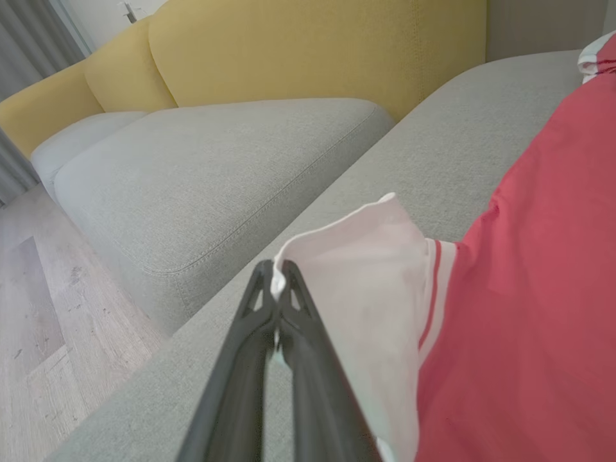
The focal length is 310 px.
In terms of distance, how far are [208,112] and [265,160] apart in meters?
0.48

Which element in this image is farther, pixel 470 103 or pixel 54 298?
pixel 54 298

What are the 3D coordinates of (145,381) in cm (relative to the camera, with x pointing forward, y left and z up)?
(23.4, 13.1, -12.2)

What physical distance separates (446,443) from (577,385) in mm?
65

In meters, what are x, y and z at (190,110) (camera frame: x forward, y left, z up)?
(1.001, 0.382, 0.397)

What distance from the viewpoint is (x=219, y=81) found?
1.01 meters

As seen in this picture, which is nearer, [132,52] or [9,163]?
[132,52]

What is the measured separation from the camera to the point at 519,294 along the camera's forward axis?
0.602ft

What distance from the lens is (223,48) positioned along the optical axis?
35.28 inches

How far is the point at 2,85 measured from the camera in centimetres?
223.0

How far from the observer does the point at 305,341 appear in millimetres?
72

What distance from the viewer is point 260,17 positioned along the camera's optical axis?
2.446 ft

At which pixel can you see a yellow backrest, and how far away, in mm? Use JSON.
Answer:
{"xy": [314, 51], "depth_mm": 703}

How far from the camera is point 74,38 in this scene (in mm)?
2471

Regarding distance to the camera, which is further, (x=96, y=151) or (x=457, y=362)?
(x=96, y=151)

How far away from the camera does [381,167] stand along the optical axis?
0.36 m

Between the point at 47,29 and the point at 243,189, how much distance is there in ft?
10.62

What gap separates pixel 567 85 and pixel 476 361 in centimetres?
36.5
